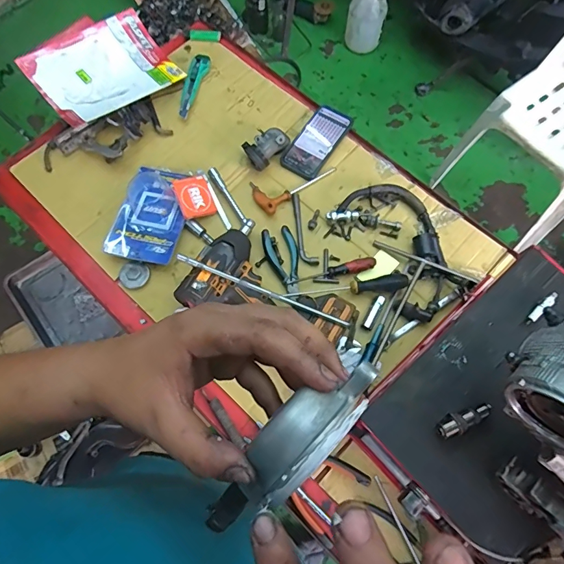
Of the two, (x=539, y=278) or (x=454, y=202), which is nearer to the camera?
(x=539, y=278)

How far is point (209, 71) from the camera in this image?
3.088 feet

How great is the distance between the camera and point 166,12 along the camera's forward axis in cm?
203.7

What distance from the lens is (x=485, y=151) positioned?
1.751 meters

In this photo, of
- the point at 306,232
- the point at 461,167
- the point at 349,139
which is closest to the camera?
the point at 306,232

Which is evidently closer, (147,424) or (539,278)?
(147,424)

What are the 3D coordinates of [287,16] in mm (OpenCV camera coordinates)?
(20, -1112, 1807)

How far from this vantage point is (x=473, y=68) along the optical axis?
1748 millimetres

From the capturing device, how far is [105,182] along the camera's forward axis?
84.5 cm

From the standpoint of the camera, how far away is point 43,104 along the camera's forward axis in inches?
75.03

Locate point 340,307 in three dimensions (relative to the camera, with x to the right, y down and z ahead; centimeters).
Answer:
(9.0, 4.1, 66.2)

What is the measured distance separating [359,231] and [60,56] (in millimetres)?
705

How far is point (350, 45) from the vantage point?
1913 millimetres

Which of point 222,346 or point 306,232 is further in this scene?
point 306,232

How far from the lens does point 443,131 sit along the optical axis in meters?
1.783

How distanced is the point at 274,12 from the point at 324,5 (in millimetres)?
229

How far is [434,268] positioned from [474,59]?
1.392 meters

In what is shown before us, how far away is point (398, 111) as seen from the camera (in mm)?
1833

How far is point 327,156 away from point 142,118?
0.381m

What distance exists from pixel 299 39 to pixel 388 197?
1.481m

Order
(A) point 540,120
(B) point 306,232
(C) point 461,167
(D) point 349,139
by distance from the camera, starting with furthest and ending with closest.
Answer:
(C) point 461,167
(A) point 540,120
(D) point 349,139
(B) point 306,232

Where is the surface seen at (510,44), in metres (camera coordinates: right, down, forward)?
(0.850, -0.885, 1.642)

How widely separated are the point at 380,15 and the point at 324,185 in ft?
4.545
